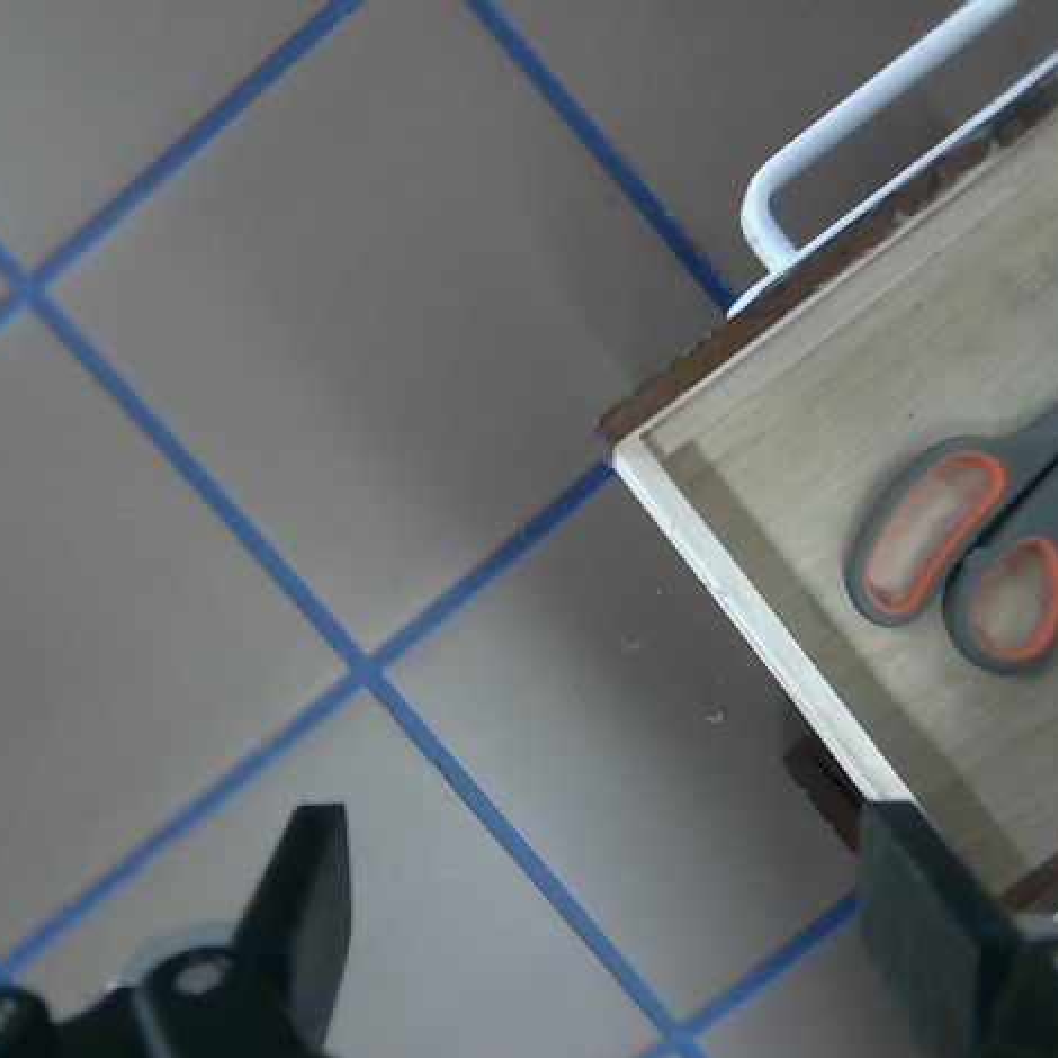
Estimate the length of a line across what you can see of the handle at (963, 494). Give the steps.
Actual span: about 3.3 cm
Edge pixels: (919, 456), (992, 520)
Apparent span = sqrt((992 - 919)^2 + (520 - 456)^2) = 97 px
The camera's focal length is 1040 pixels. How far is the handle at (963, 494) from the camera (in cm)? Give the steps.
Distance = focal length * actual span / apparent span = 1040 * 3.3 / 97 = 35.4 cm
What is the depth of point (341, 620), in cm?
49.5
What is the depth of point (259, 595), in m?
0.50
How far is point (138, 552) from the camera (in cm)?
49.8
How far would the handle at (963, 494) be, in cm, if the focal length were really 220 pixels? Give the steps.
Distance = focal length * actual span / apparent span = 220 * 3.3 / 97 = 7.5 cm
